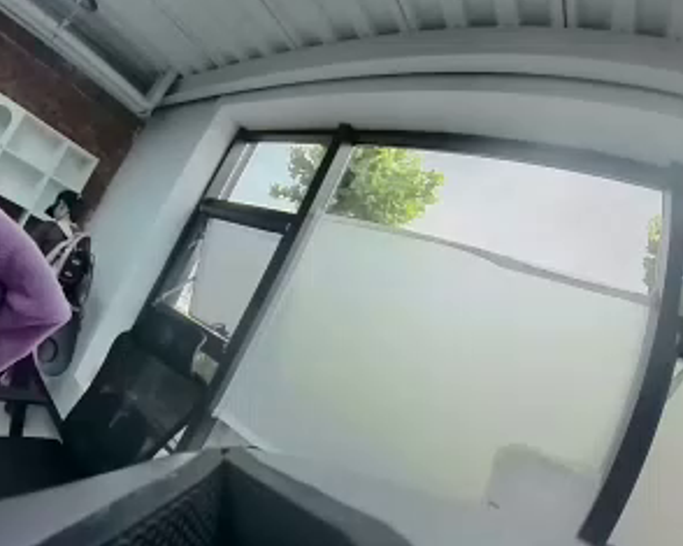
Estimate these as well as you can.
Q1. Please tell me the depth of the spot at (514, 268) as seen from the camera. Answer in m. Use a full sentence.
A1. From the look of it, the spot at (514, 268) is 1.53 m from the camera.

Q2. Please tell me the depth of the spot at (500, 461) as seen from the camera. Answer in m. Use a full sentence.
A2. From the look of it, the spot at (500, 461) is 0.88 m from the camera.

Q3. Please tell me the depth of the spot at (198, 440) as seen from the camera. Answer in m. Use a full sentence.
A3. From the look of it, the spot at (198, 440) is 1.69 m from the camera.

Q4. Please tell me the depth of the spot at (217, 435) as seen from the camera. Answer in m. Use a full sentence.
A4. From the look of it, the spot at (217, 435) is 1.73 m from the camera.

Q5. Please tell me the depth of the spot at (168, 17) as seen from the camera. Answer in m. Use a full sentence.
A5. From the look of it, the spot at (168, 17) is 1.90 m from the camera.

Q6. Please tell me the depth of the spot at (105, 312) as seen from the camera. Answer in m. Use a full sentence.
A6. From the look of it, the spot at (105, 312) is 1.96 m from the camera.

Q7. How far apart, point to point, are the spot at (275, 115) and the spot at (514, 268)? Answer in m. Use a full sentence.
A7. The actual distance between the spot at (275, 115) and the spot at (514, 268) is close to 1.73 m.

Q8. what is distance between the spot at (168, 17) and the spot at (105, 312)
Answer in m. Use a full sentence.
A8. In the real scene, the spot at (168, 17) and the spot at (105, 312) are separated by 2.14 m, point to point.

